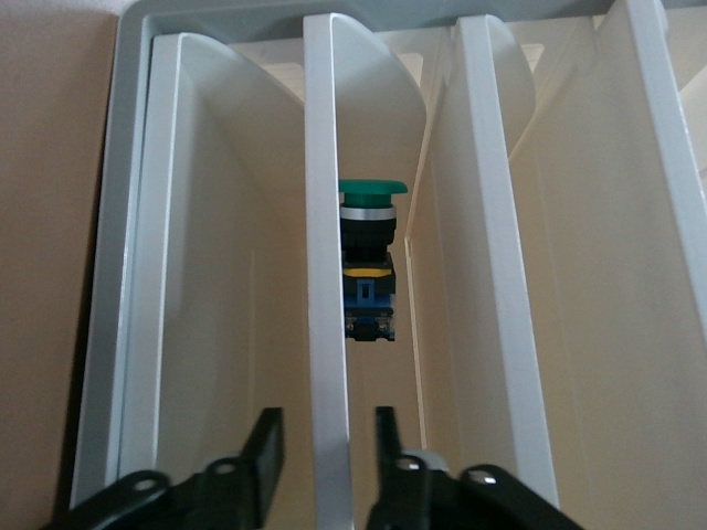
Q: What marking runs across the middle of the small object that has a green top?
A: A yellow band
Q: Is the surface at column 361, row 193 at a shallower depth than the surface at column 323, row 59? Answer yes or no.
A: no
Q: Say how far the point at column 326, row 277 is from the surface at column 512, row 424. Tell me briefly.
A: I'd say 0.078 metres.
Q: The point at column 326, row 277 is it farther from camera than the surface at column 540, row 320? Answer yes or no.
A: no
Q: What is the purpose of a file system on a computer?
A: A file system organises how data is stored on and retrieved from a storage device.
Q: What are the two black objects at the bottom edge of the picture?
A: They are the fingers of a gripper.
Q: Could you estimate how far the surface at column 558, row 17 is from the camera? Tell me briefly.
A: Looks like 0.197 metres.
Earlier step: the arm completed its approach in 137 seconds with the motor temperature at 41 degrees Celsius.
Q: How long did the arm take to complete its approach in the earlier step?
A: The arm took 137 seconds to complete its approach.
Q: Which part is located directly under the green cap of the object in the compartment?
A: A silver-coloured ring is directly under the green cap.
